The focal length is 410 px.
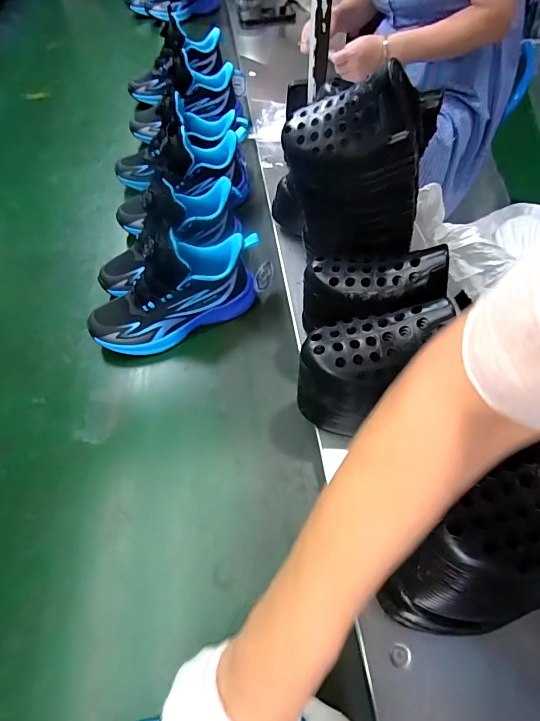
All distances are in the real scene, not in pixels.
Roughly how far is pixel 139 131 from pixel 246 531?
82.0 centimetres

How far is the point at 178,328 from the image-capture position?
22.45 inches

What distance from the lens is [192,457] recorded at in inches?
19.77

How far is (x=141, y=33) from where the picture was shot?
1346 millimetres

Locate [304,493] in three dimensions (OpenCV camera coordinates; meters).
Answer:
(0.039, 0.154, 0.472)

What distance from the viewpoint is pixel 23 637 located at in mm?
407

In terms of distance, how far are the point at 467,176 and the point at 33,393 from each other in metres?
1.106

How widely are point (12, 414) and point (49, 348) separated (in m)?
0.109

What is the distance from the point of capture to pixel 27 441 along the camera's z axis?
518mm

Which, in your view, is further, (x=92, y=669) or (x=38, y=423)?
(x=38, y=423)

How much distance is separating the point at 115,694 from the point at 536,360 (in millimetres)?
447

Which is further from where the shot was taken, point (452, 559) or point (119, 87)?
point (119, 87)

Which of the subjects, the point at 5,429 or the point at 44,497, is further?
the point at 5,429

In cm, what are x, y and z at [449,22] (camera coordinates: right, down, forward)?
(34.6, -65.1, 78.7)

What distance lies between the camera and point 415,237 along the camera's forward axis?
0.854m

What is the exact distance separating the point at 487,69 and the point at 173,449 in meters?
1.011

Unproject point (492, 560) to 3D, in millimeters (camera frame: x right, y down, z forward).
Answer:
(148, 133, 272)

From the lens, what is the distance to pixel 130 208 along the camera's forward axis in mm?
697

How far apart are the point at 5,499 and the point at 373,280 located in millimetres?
494

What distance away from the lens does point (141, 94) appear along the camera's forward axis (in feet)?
3.181

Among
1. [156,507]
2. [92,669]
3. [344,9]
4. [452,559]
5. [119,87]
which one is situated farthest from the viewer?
[119,87]

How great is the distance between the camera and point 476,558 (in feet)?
0.899

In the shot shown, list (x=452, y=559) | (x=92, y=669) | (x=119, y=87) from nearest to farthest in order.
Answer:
(x=452, y=559) → (x=92, y=669) → (x=119, y=87)
